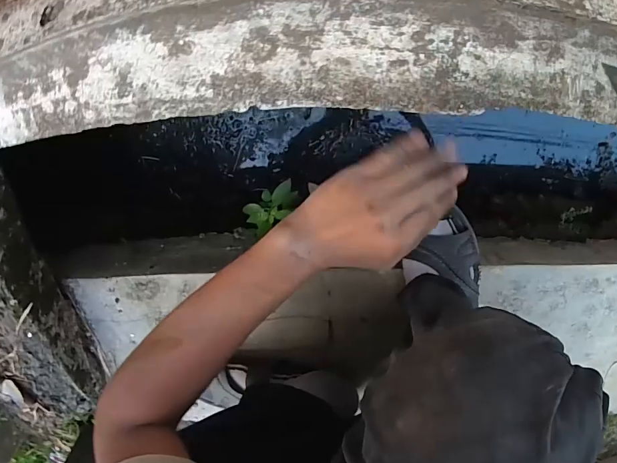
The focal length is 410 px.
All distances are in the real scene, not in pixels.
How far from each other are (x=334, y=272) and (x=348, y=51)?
1.159 feet

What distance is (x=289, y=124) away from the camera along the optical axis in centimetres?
90.1

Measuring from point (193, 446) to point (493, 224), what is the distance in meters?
0.640

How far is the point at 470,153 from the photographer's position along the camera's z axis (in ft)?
2.929

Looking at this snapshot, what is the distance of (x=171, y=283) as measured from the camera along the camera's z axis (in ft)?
2.025

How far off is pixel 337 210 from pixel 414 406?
183 millimetres

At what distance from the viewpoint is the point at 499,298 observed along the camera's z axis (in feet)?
1.854

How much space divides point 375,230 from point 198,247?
442 millimetres

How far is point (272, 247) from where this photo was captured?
335 millimetres

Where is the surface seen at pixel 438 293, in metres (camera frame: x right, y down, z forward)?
(0.144, 0.068, 0.436)

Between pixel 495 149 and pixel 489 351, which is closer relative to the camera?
pixel 489 351

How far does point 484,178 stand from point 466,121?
14.3 centimetres

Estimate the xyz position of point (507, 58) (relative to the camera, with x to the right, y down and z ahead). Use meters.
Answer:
(0.146, -0.136, 0.265)

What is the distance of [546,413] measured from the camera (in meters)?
0.137

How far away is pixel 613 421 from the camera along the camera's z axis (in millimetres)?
656

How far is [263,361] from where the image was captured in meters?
0.587

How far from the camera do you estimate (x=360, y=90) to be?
0.294m

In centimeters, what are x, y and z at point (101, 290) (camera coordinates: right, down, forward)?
(-34.8, 8.9, 61.7)

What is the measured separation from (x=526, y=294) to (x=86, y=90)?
2.058ft
